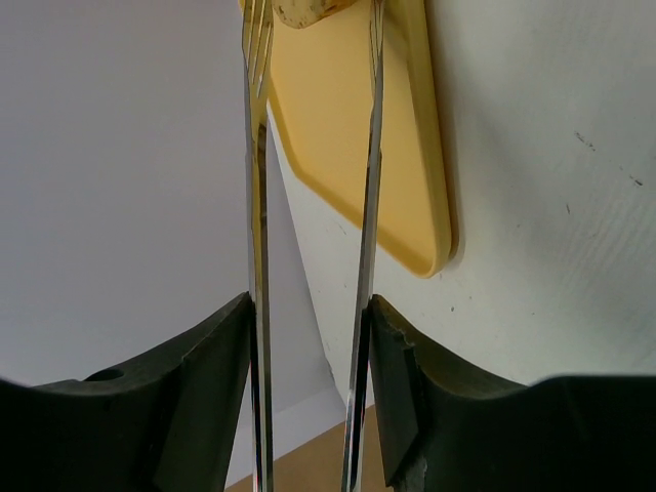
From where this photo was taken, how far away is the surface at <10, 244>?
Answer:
I'd say 51.7 cm.
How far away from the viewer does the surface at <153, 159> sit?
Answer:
Roughly 52.2 cm.
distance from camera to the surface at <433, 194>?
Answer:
Approximately 18.3 cm.
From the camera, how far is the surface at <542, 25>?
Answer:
Approximately 11.0 cm.
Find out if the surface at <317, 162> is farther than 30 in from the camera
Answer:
no
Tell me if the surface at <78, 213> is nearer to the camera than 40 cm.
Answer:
no
